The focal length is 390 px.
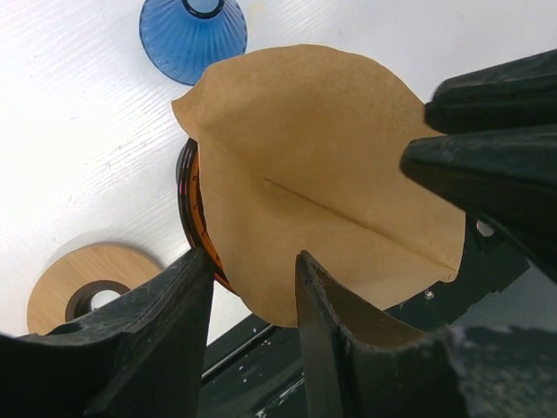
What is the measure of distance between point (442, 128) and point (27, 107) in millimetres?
335

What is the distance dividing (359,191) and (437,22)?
345mm

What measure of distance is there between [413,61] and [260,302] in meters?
0.359

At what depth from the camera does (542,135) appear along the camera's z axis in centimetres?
7.3

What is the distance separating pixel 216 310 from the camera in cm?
38.1

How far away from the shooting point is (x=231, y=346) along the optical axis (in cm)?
39.0

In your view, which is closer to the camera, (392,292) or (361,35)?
(392,292)

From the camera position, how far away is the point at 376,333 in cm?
7.2

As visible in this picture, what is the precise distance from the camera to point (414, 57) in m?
0.411

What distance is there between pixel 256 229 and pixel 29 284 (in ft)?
0.925

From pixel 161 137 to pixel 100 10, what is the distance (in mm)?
116

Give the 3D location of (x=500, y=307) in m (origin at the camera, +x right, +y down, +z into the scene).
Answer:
(0.272, 0.121, 0.483)

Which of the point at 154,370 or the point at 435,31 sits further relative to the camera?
the point at 435,31

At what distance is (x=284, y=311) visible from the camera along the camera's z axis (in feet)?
0.486

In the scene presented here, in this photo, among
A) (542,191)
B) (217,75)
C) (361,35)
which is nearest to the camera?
(542,191)

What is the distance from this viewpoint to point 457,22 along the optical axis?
421 millimetres

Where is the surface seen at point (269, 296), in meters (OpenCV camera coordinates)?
(-0.004, 0.033, 0.146)

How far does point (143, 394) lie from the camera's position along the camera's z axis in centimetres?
6.9

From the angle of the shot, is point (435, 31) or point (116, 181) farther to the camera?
point (435, 31)

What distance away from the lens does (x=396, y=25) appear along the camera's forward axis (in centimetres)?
40.1

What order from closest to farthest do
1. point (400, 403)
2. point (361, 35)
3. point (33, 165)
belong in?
1. point (400, 403)
2. point (33, 165)
3. point (361, 35)

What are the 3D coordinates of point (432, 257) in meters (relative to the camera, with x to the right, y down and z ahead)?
(0.060, 0.019, 0.153)

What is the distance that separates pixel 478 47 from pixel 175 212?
36.9 centimetres
